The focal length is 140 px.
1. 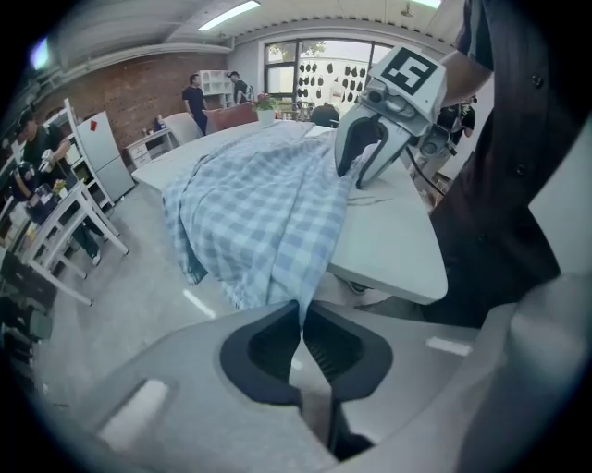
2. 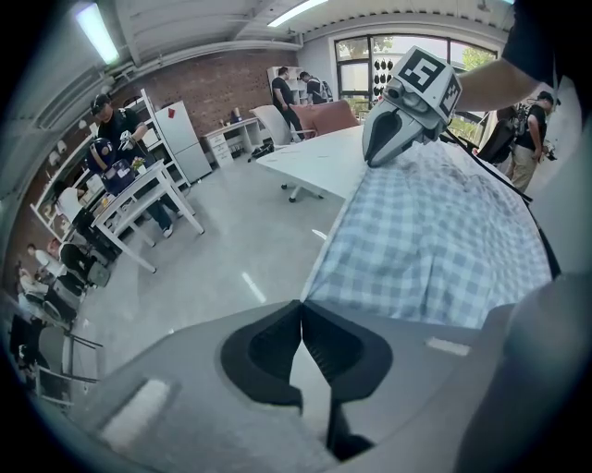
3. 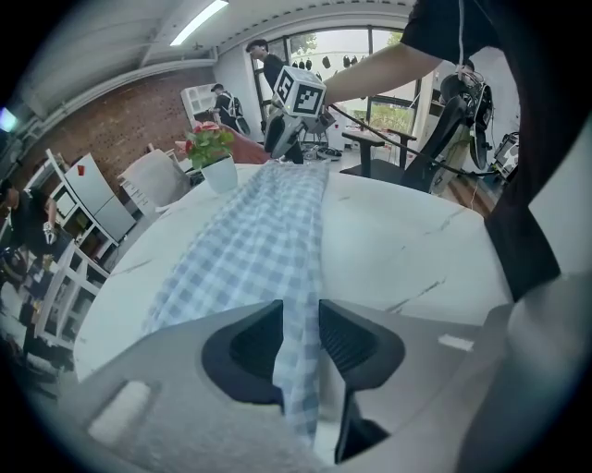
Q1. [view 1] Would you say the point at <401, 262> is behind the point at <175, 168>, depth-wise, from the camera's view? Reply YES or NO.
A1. NO.

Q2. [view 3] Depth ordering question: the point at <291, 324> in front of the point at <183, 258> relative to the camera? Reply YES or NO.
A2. YES.

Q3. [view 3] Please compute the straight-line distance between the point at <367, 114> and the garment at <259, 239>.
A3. Around 134.5 inches.

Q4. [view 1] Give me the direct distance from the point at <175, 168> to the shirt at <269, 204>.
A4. Looks like 10.8 inches.

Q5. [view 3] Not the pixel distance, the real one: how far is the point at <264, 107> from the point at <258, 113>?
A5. Best guess: 9.0 inches.

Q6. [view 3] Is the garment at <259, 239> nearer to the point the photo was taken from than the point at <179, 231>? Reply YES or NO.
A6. YES.

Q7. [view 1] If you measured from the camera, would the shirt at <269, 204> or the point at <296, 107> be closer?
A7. I'd say the shirt at <269, 204>.

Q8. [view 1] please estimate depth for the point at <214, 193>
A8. Roughly 5.7 inches from the viewpoint.

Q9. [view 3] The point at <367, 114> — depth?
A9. That's 85.2 inches.

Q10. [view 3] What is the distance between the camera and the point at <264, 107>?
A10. Maybe 112.1 inches.

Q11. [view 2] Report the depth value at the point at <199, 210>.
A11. Approximately 64.9 inches.

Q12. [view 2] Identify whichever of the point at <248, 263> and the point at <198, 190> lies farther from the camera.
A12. The point at <198, 190> is further away.

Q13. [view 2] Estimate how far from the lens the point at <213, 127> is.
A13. 95.6 inches or so.

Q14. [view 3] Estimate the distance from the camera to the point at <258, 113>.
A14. 113.3 inches from the camera.

